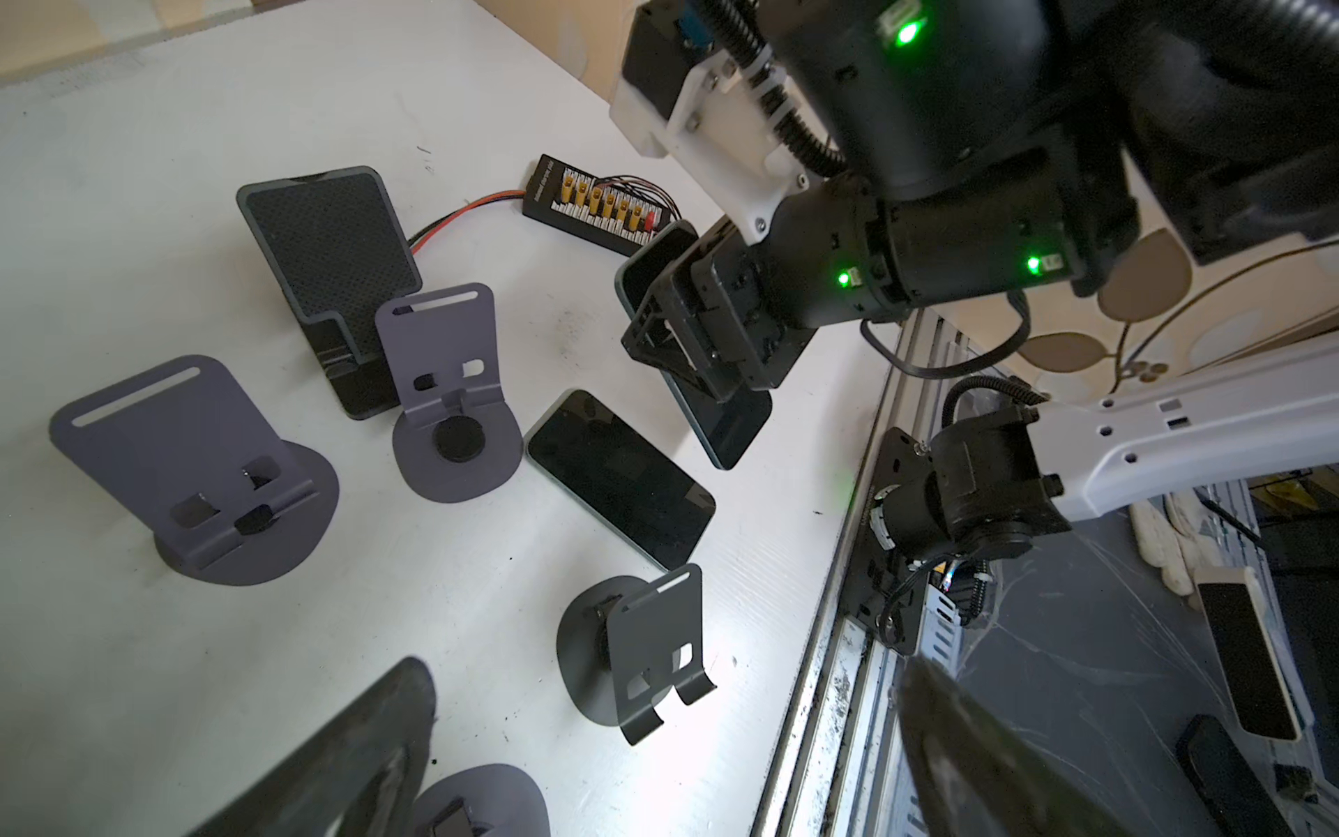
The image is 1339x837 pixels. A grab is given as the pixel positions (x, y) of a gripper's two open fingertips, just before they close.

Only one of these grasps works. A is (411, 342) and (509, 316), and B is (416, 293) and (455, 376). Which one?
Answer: B

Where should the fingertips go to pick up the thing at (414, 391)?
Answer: [[350, 358], [520, 322]]

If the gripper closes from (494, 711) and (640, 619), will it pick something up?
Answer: No

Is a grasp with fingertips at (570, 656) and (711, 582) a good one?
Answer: Yes

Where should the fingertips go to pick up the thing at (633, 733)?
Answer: [[578, 639], [711, 601]]

